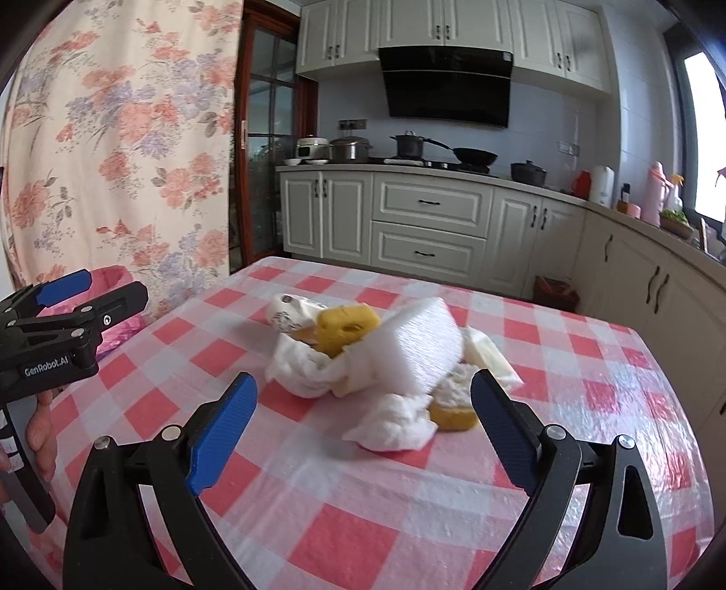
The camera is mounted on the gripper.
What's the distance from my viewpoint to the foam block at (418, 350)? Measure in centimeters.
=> 21.1 cm
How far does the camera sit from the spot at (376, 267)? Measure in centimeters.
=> 191.5 cm
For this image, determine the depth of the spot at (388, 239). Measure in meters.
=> 1.785 m
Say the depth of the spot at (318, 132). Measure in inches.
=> 86.9 in
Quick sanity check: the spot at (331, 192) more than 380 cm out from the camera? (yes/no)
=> no
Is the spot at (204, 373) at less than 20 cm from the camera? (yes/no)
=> no
